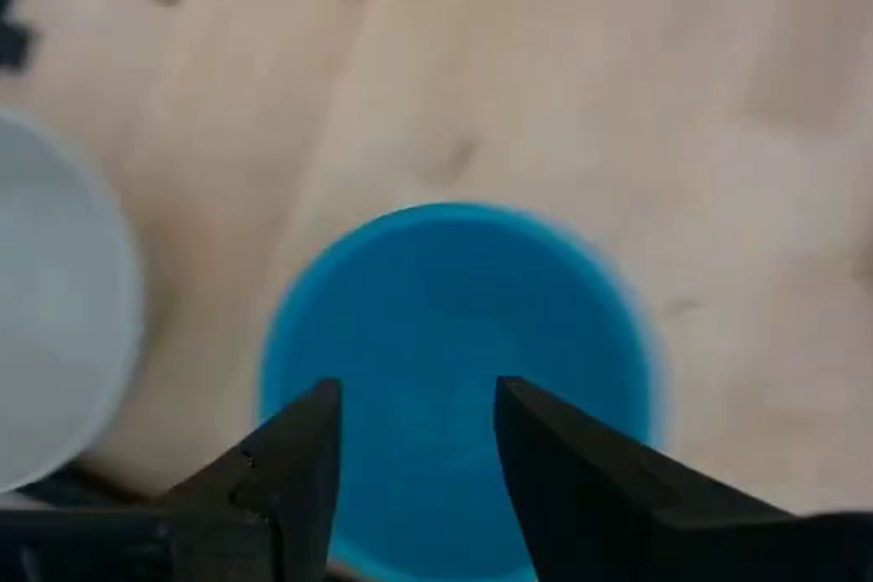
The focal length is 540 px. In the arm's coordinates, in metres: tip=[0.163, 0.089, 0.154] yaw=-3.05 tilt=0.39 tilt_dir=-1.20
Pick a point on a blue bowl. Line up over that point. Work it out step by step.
Blue bowl: at (456, 296)
Going straight down, the gripper lands at: (423, 347)
Offset right in the picture: about 0.015 m
Offset up in the picture: about 0.025 m
Picture right, in the arm's axes = (cos(yaw), sin(yaw)) = (cos(-3.05), sin(-3.05)) = (-0.996, -0.091)
Picture up, in the arm's axes = (-sin(yaw), cos(yaw)) = (0.091, -0.996)
Move = offset right * picture right + offset up * picture up = 0.015 * (-0.996, -0.091) + 0.025 * (0.091, -0.996) = (-0.013, -0.026) m
Goal = tip + move = (0.163, 0.089) + (-0.013, -0.026) = (0.150, 0.063) m
Distance to move = sqrt((-0.013)^2 + (-0.026)^2) = 0.029 m
Lined up before the move (within 0.02 m)? 0.029 >= 0.02, so no
